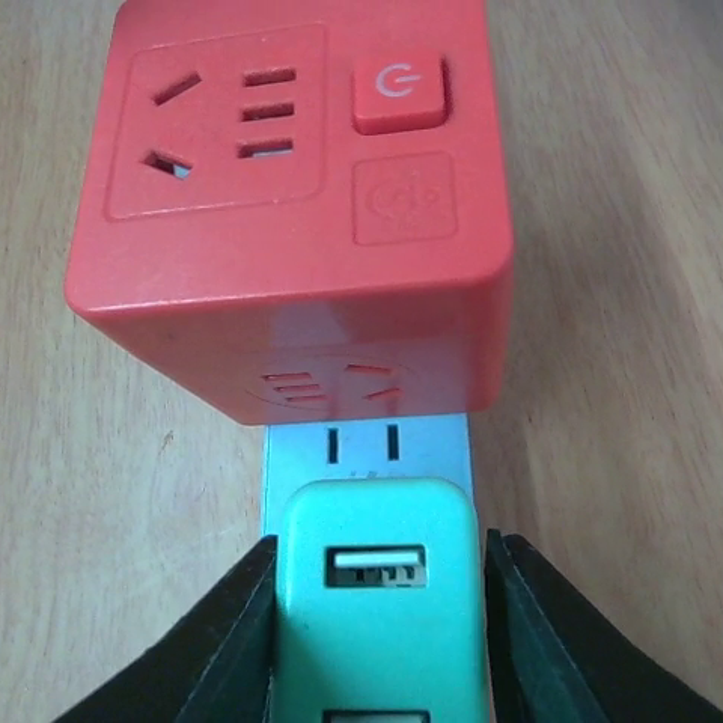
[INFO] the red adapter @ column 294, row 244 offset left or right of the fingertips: 0.012 metres to the left
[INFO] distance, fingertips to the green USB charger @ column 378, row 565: 0.024 metres
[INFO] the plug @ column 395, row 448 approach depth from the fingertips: 0.031 metres
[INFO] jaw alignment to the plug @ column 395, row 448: 0.000 metres to the right, 0.002 metres up
